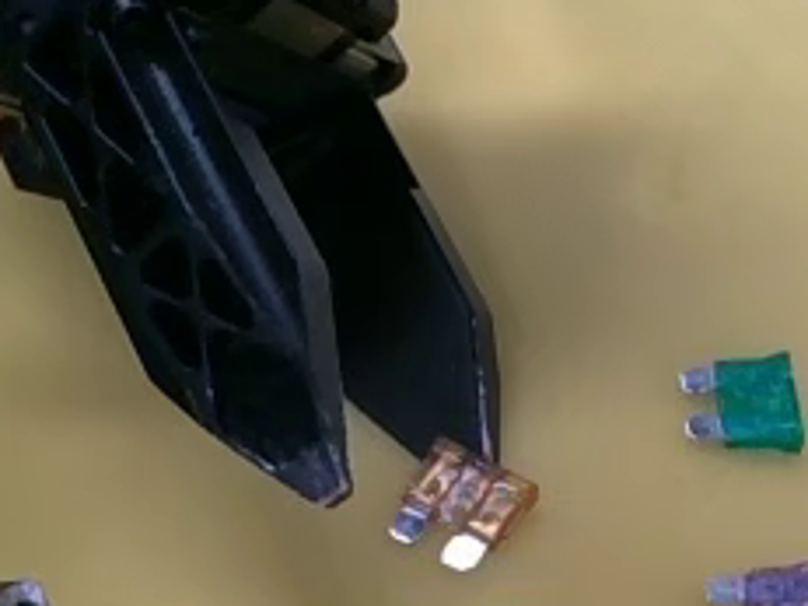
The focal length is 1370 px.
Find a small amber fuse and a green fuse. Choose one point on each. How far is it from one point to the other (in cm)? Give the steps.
Small amber fuse: pixel (459, 492), depth ≈ 21.4 cm
Green fuse: pixel (757, 397), depth ≈ 23.1 cm
Gap in the image plane ≈ 5.3 cm
Depth gap = 23.1 − 21.4 = 1.7 cm
Straight-line distance = √(gap in the image plane² + depth gap²) = √(5.3² + 1.7²) = 5.6 cm
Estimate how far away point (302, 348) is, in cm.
18.7
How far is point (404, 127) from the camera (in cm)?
27.3
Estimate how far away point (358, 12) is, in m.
0.22
